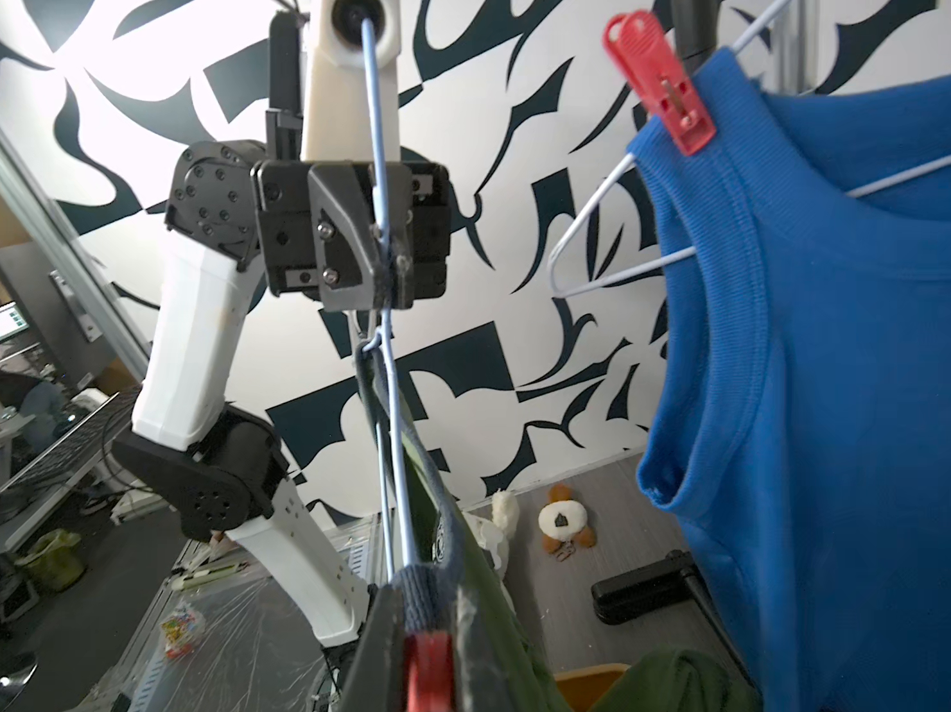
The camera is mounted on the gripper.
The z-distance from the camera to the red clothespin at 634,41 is 15.7 cm.
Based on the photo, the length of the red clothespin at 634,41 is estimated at 5.6 cm.
